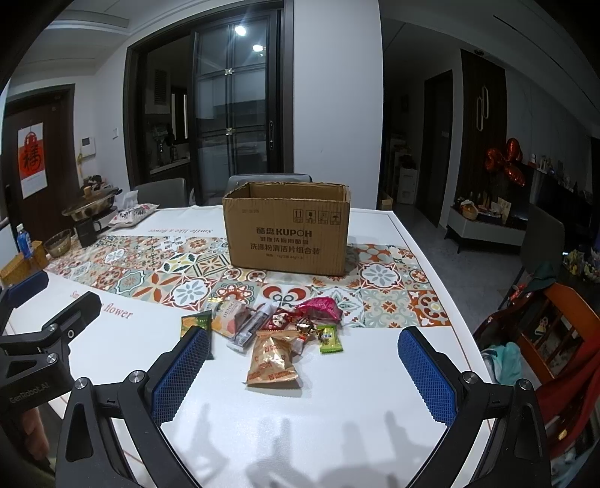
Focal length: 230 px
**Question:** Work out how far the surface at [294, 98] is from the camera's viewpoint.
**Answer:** 126.4 cm.

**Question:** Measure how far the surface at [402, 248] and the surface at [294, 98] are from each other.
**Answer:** 128.6 cm.

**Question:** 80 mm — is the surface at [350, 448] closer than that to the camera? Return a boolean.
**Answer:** False

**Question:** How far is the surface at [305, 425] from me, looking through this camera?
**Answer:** 20.6 cm.

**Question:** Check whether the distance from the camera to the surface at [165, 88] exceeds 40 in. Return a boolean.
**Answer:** True

